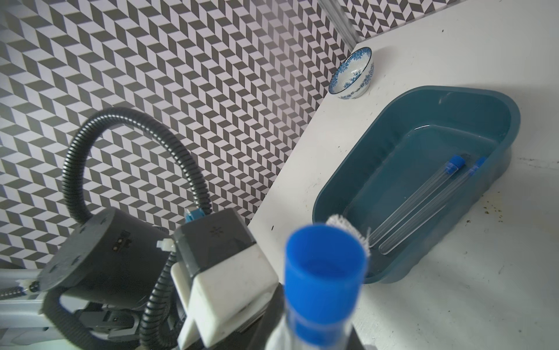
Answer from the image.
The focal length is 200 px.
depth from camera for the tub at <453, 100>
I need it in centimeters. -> Depth: 24.1 cm.
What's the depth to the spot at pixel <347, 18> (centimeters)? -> Around 58.1 cm.
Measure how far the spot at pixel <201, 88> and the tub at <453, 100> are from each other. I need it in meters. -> I get 0.515 m.
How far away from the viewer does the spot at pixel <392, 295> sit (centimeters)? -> The camera is 23.9 cm from the spot at pixel <392, 295>.
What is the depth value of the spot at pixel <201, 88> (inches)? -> It's roughly 19.5 in from the lens.
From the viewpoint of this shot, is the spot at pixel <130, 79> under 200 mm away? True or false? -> false
